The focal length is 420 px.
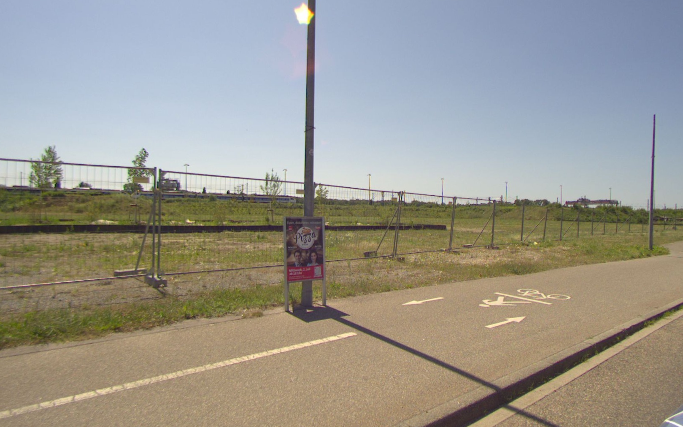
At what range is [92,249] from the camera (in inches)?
630

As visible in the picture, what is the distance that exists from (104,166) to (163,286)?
215 cm

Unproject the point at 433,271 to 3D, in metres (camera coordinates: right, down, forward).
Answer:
(2.19, 1.32, 9.92)

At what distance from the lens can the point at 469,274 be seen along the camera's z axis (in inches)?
375

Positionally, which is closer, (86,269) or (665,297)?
(665,297)

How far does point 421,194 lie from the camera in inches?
520

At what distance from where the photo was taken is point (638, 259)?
47.6 ft

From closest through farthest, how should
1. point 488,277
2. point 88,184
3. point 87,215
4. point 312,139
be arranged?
point 312,139
point 88,184
point 488,277
point 87,215

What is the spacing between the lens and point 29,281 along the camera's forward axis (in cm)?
775

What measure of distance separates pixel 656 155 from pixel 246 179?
16620mm

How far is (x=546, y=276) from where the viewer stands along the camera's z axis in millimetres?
9731

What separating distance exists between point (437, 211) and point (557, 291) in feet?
20.8

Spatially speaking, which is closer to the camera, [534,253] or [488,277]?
[488,277]

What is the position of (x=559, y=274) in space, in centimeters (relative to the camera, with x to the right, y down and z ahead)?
(521, 141, 1000)

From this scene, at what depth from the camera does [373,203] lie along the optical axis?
11454mm

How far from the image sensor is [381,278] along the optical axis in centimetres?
866

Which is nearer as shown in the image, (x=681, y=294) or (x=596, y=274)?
(x=681, y=294)

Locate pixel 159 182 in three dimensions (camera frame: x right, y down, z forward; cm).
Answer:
(-325, -53, 751)

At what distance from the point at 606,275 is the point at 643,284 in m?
1.20

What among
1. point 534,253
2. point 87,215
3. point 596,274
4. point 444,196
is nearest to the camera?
point 596,274

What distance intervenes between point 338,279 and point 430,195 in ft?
21.4

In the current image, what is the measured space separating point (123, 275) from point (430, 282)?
5982mm

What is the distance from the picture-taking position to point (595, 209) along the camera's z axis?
3011 cm
